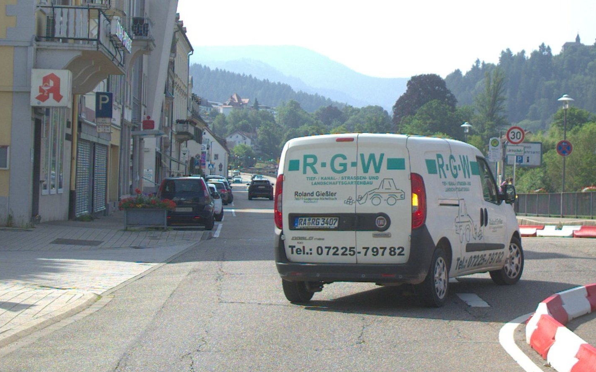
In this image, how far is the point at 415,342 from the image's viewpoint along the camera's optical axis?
12404mm

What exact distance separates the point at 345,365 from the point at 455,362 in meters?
0.86

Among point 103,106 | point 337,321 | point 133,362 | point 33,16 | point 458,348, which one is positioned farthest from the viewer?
point 103,106

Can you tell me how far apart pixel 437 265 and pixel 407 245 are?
449mm

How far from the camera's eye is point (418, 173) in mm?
14687

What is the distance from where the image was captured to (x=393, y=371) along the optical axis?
34.8ft

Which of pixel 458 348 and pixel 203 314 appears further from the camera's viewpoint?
pixel 203 314

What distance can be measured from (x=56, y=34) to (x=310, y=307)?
749 inches

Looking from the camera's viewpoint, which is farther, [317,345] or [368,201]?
[368,201]

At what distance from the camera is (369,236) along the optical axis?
1480cm

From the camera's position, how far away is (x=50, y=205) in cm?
3310

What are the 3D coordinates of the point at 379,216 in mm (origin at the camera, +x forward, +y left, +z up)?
(14685, -830, -311)

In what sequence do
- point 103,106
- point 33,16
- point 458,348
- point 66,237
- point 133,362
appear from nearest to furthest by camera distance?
point 133,362, point 458,348, point 66,237, point 33,16, point 103,106

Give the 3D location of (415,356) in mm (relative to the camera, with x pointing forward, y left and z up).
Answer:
(11508, -938, -1355)

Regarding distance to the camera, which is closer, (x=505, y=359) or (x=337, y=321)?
(x=505, y=359)

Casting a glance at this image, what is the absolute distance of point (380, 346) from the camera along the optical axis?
12179mm

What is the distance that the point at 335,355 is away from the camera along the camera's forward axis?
1149cm

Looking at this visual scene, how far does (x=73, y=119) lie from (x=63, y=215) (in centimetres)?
280

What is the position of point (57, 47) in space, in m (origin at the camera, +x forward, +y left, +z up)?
(31.78, 5.35, 3.05)

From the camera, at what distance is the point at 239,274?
19943 mm

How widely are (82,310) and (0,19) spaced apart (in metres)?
17.6

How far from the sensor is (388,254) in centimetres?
1474

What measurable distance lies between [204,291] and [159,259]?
6.50 metres
